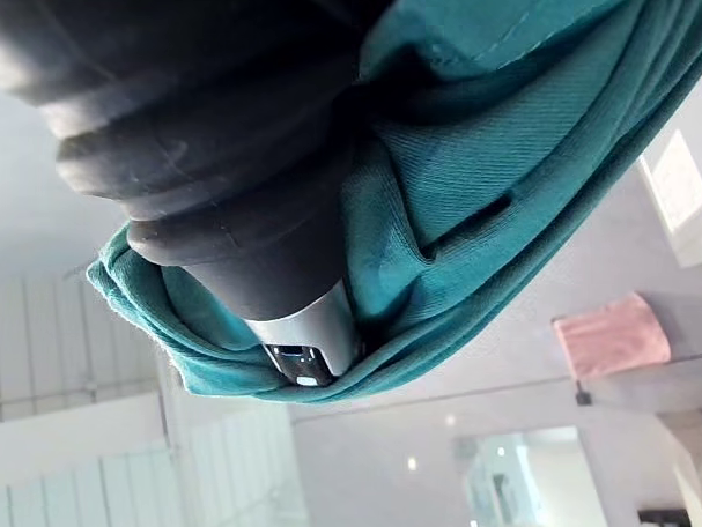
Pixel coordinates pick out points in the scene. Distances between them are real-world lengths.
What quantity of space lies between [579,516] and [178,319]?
5.994 feet

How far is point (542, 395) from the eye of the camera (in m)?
1.42

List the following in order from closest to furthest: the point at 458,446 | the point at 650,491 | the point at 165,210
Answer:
the point at 165,210 < the point at 650,491 < the point at 458,446

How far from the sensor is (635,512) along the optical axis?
123.8cm

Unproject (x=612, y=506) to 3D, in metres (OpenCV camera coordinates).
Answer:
(0.979, 0.912, 1.274)

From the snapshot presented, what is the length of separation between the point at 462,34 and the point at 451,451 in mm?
1819

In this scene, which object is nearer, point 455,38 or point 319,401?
point 455,38

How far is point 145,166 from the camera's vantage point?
0.183ft

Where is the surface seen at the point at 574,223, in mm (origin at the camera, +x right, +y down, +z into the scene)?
(53, -9, 85)

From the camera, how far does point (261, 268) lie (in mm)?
75

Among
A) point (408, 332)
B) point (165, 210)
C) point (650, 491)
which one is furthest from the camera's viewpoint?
point (650, 491)

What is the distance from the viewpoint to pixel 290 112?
59mm

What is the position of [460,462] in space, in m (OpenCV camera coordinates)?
(0.498, 0.904, 1.555)

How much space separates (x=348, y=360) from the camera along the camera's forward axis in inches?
3.61

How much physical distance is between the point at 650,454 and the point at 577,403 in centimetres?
26.9

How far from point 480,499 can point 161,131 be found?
1896 mm

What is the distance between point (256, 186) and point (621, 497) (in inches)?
71.17

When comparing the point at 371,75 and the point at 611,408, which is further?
the point at 611,408

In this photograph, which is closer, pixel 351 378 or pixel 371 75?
pixel 371 75

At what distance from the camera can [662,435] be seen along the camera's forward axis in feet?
4.02

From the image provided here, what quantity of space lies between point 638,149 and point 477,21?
2.07 inches

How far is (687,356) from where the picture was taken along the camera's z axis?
1.22 meters

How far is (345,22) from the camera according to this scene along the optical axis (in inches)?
2.31
